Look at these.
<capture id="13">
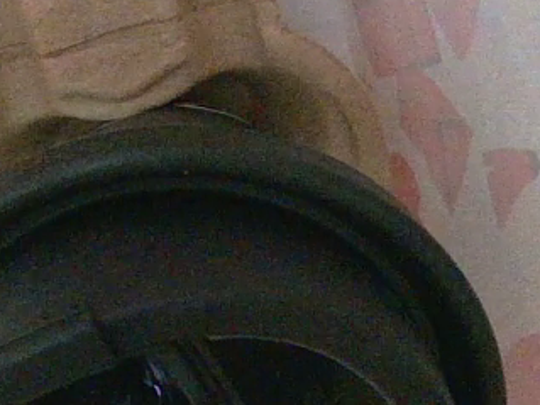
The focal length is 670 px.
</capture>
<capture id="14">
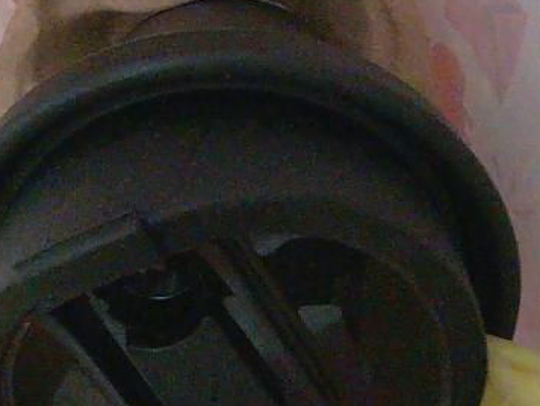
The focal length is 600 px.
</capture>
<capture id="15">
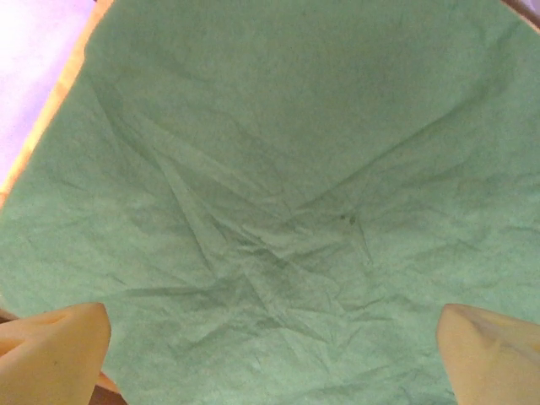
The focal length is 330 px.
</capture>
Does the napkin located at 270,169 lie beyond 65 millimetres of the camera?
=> yes
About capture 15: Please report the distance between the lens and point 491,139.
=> About 104 millimetres from the camera.
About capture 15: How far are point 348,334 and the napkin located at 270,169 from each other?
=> 70 millimetres or so.
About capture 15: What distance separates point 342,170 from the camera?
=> Looks like 111 millimetres.
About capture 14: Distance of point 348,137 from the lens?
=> Roughly 78 millimetres.
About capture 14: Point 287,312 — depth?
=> It's about 76 millimetres away.
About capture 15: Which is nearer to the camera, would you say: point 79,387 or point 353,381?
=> Point 79,387, it seems.
